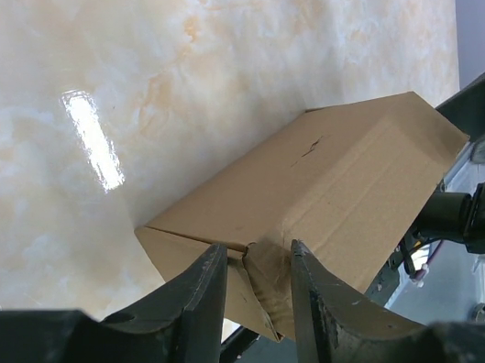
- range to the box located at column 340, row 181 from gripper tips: 2 in.
